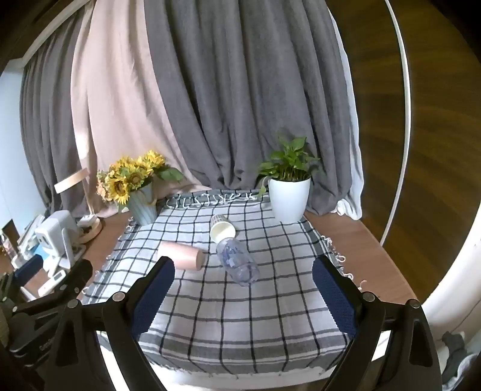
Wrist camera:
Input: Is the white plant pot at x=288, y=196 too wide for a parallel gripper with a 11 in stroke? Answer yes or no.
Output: no
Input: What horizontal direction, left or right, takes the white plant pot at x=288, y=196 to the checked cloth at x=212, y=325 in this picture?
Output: left
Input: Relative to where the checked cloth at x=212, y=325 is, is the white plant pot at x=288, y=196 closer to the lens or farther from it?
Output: farther
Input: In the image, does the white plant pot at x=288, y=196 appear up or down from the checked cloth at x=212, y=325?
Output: up
